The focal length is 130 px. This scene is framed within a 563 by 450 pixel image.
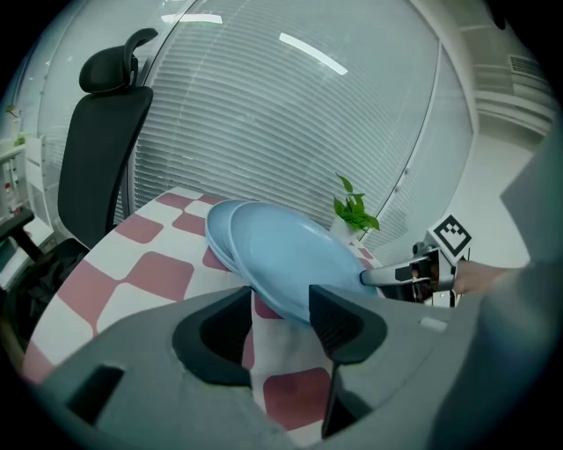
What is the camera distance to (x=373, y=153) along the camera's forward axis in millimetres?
453

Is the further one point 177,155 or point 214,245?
point 177,155

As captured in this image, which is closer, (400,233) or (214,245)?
(214,245)

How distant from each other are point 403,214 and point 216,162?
1.03 metres

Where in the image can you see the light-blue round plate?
[290,256]

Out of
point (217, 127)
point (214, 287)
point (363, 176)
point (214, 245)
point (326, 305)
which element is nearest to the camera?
point (326, 305)

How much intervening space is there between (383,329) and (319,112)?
521mm

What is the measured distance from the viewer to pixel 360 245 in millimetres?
576

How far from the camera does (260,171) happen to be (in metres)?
0.42

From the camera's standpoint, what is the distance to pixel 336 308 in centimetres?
6.3

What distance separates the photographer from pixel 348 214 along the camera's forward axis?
1.326 ft

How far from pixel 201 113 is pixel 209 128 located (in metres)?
0.06

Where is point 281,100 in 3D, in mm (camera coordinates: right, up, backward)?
(-1, 372, -319)

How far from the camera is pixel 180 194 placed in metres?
0.32

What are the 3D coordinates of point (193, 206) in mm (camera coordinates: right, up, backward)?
(-229, 43, -306)

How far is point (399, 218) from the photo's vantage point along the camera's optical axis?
0.68m

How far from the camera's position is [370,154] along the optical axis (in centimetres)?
45.4

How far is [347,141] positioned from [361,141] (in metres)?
0.07
